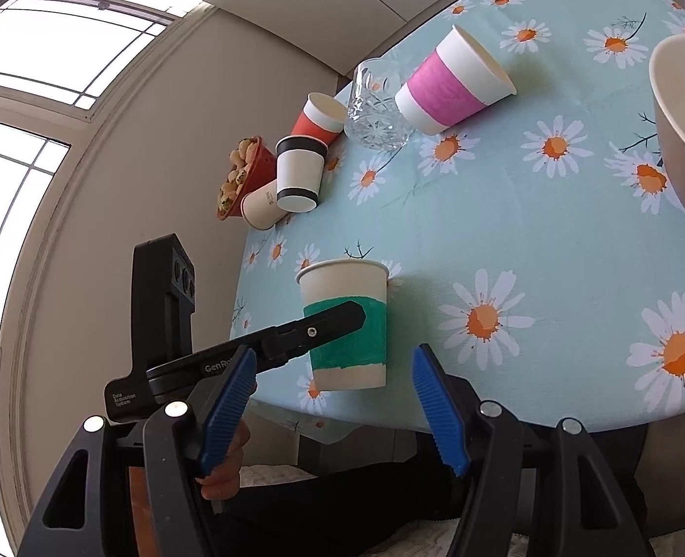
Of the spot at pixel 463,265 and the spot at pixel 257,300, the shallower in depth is the spot at pixel 463,265.
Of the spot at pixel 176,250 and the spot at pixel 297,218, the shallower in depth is the spot at pixel 176,250.
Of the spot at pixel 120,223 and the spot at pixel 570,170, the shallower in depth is the spot at pixel 570,170.
